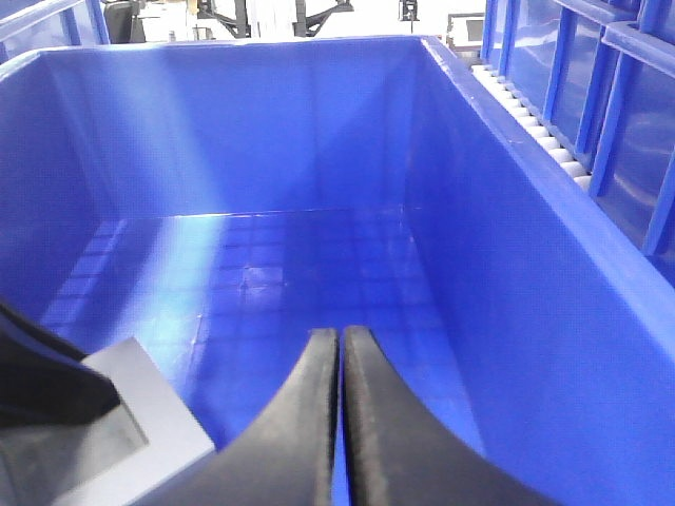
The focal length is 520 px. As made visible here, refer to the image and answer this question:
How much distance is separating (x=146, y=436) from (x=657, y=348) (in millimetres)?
196

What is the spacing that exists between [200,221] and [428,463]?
486 mm

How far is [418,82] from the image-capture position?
17.88 inches

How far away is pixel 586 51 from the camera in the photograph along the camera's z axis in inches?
22.57

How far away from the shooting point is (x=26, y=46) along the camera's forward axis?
596 millimetres

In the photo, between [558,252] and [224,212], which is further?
[224,212]

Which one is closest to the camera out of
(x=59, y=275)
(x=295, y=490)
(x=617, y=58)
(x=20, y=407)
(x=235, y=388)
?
(x=295, y=490)

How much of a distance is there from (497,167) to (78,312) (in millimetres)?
336

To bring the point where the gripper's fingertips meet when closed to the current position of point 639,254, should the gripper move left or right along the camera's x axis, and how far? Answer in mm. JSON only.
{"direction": "right", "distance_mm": 103}

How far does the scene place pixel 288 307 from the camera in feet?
1.358

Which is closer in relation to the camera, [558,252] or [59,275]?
[558,252]

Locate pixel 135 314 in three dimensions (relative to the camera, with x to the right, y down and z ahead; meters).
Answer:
(-0.158, 0.061, 0.414)

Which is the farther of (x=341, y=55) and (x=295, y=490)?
(x=341, y=55)

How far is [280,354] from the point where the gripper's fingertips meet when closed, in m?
0.260

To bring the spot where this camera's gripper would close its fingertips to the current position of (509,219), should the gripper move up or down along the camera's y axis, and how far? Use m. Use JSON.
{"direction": "up", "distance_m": 0.039}

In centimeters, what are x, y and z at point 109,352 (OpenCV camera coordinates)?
(-11.5, 5.8, 26.6)

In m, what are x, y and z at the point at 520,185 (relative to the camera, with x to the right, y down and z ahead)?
(0.083, -0.024, 0.241)

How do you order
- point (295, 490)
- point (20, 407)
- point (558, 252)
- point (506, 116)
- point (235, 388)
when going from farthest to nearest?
point (235, 388)
point (506, 116)
point (20, 407)
point (558, 252)
point (295, 490)

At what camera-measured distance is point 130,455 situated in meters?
0.236

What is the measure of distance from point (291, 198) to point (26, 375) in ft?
1.095

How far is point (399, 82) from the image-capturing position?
0.472 m

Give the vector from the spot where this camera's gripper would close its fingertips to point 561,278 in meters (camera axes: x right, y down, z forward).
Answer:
(0.086, -0.014, 0.083)

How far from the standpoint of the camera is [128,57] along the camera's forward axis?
1.487 feet

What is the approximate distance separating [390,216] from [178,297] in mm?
217

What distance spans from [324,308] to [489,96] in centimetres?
19.7

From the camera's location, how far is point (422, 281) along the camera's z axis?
1.422 ft

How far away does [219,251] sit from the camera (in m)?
0.484
